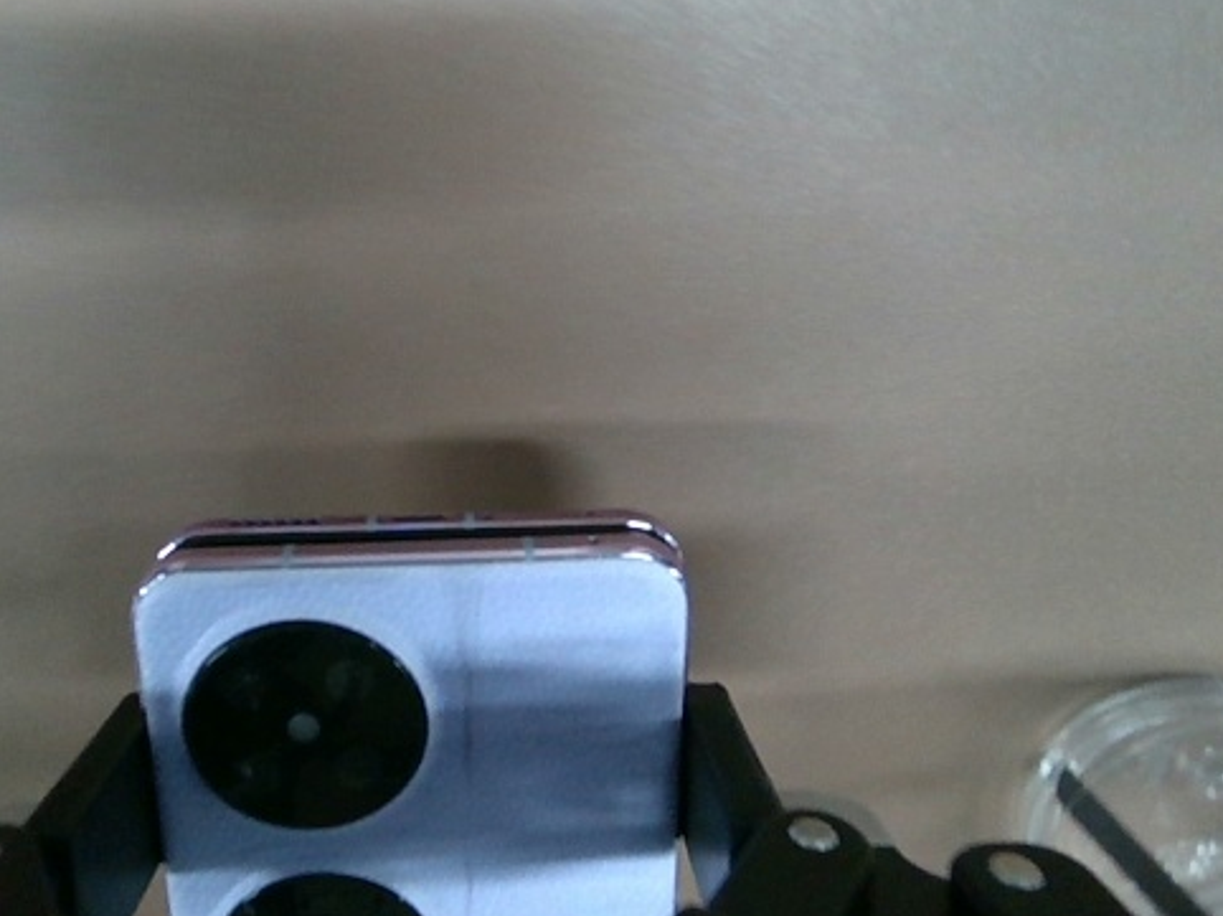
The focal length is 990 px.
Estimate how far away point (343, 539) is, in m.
0.130
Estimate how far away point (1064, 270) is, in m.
0.162
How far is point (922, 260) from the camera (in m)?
0.162
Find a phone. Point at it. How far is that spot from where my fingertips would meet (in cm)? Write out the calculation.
Where the fingertips would meet: pixel (426, 716), depth ~ 16.4 cm
Phone: pixel (414, 716), depth ~ 12.6 cm
Ahead = object depth - fingertip depth = 12.6 - 16.4 = -3.8 cm
Right of the fingertips ~ 0.1 cm
Down from the fingertips ~ -1.4 cm
Distance = sqrt(ahead**2 + right**2 + down**2) = sqrt((-3.8)**2 + 0.1**2 + (-1.4)**2) = 4.1 cm
